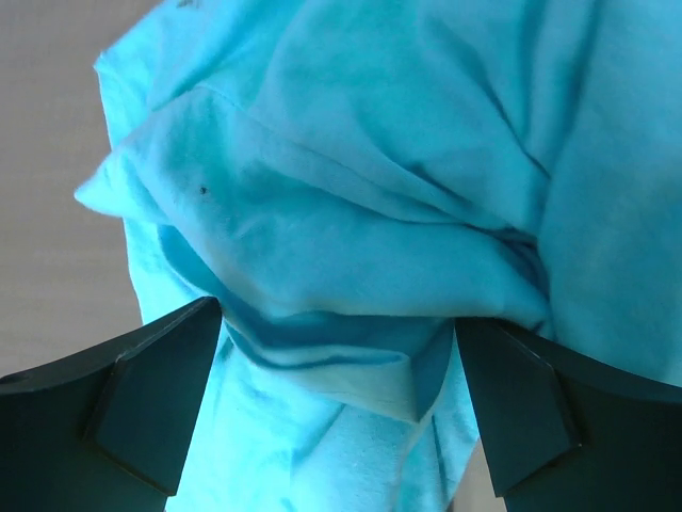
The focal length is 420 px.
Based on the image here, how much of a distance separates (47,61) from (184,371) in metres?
0.165

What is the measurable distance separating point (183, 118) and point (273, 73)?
3.3 centimetres

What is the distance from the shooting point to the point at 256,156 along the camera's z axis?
0.126 m

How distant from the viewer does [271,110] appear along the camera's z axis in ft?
0.404

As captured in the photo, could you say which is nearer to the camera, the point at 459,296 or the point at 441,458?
the point at 459,296

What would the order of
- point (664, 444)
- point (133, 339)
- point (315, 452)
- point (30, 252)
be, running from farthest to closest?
1. point (30, 252)
2. point (315, 452)
3. point (133, 339)
4. point (664, 444)

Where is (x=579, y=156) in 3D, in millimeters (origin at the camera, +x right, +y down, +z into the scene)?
(61, -25, 106)

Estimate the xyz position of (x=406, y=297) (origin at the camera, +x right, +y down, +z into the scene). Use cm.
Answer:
(1.7, 1.1, 11.2)

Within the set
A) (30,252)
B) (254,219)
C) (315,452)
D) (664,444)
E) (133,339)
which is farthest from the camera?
(30,252)

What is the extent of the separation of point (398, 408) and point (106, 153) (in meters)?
0.169

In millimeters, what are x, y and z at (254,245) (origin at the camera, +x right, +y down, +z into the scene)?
(-26, -3, 124)

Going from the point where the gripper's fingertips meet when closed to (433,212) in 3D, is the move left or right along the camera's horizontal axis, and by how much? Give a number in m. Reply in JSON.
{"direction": "right", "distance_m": 0.028}

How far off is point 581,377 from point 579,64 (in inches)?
3.08

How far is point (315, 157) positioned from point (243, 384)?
9.5cm

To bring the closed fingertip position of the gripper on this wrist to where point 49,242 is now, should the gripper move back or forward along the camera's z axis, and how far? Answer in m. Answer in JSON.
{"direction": "forward", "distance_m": 0.074}

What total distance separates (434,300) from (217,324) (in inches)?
3.05

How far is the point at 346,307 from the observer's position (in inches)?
4.60

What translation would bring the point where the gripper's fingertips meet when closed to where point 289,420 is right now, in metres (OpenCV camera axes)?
(-0.018, 0.045, 0.009)

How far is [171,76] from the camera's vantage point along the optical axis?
0.141 m

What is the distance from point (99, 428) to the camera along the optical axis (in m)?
0.077

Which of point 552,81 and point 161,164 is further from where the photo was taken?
point 161,164

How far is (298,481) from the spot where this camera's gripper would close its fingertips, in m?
0.072

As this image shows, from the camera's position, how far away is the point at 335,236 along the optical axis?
0.120m

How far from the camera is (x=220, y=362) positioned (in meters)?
0.171

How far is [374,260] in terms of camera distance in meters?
0.115

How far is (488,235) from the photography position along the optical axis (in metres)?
0.118
